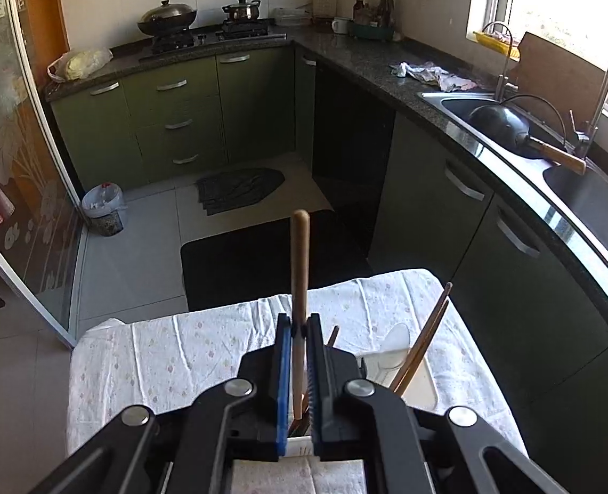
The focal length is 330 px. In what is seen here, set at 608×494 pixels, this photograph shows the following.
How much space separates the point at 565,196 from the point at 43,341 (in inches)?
80.68

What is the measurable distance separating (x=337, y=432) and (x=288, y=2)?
230.5 cm

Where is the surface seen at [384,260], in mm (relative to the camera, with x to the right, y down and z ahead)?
(305, 50, 1218)

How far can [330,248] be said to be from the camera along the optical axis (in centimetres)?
148.3

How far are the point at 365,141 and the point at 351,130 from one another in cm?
10.4

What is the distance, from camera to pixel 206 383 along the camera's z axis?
38.6 cm

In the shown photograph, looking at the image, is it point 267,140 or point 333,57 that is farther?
point 267,140

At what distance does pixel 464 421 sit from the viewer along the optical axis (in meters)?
0.063

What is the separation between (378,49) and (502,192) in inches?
41.10

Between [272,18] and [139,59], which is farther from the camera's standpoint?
[272,18]

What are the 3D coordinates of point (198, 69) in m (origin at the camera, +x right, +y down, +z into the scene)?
(-0.507, -0.861, 1.362)

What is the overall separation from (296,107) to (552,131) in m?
1.333

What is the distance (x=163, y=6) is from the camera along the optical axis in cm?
122.3

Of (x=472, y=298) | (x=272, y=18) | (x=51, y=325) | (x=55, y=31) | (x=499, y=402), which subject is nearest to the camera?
(x=499, y=402)

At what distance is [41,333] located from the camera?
3.700 ft

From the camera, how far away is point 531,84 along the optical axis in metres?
0.820

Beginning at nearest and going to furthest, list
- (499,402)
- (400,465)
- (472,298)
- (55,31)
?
(400,465) → (499,402) → (472,298) → (55,31)

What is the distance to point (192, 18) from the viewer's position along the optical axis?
1.336 metres

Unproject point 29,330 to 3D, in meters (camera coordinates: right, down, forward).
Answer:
(-1.315, 0.408, 1.126)

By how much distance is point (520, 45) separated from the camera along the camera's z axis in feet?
2.739

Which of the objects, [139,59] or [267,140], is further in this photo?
[267,140]

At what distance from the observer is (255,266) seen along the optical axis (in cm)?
144.4

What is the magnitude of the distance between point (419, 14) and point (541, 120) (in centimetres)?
89.2
